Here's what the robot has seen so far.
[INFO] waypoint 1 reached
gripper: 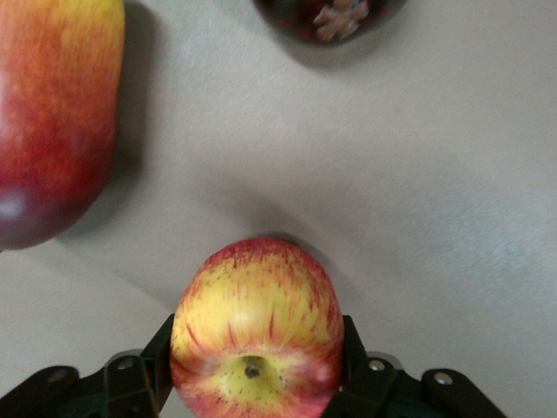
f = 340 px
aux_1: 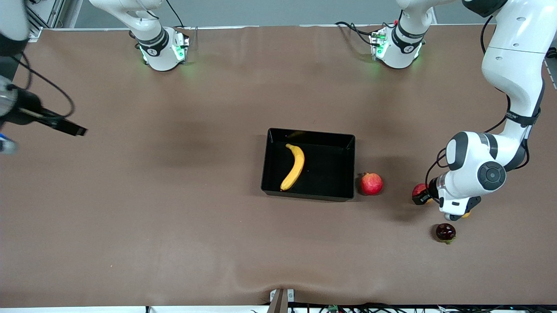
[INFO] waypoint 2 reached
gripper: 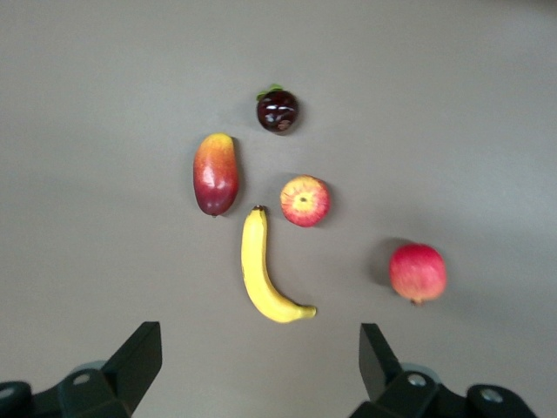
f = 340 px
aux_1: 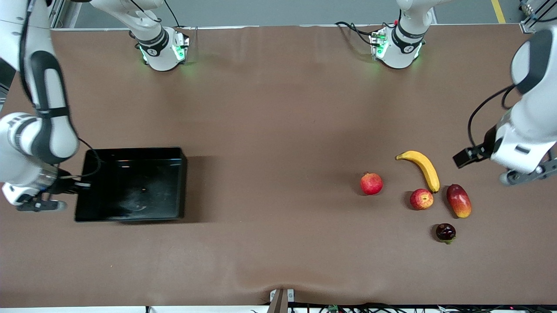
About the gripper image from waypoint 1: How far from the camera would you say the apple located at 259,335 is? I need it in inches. Approximately 4.3 inches.
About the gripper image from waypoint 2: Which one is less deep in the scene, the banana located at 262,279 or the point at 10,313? Pretty sure it's the banana located at 262,279.
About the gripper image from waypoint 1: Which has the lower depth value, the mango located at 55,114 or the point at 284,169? The mango located at 55,114 is closer to the camera.
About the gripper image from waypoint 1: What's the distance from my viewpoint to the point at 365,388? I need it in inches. It's roughly 3.8 inches from the lens.
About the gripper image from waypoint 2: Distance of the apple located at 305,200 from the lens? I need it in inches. Approximately 18.0 inches.
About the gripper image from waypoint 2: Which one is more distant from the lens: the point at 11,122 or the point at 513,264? It would be the point at 11,122.
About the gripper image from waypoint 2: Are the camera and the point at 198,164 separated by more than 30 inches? no
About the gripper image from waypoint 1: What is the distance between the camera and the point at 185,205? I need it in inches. I'd estimate 6.7 inches.
